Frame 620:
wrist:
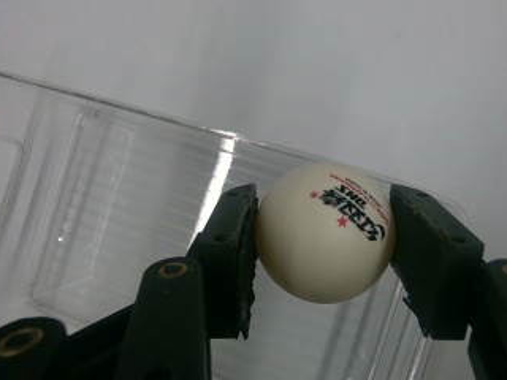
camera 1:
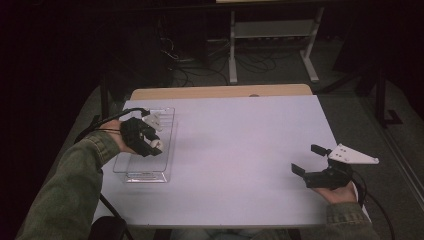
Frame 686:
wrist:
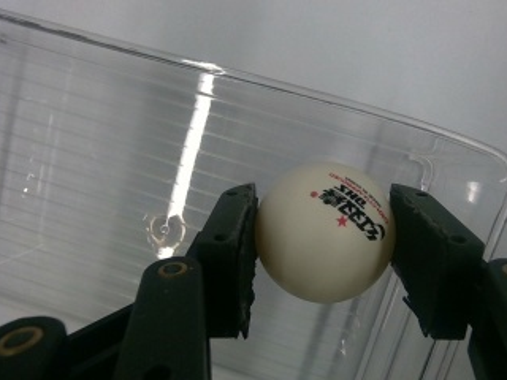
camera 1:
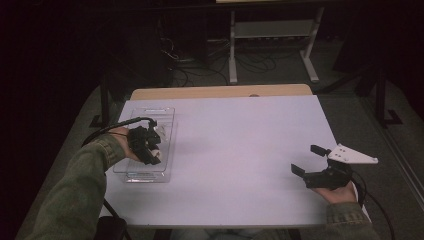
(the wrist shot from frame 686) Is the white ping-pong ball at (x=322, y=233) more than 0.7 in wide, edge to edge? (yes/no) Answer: Yes.
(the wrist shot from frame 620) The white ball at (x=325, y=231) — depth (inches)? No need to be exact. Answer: Approximately 3 in.
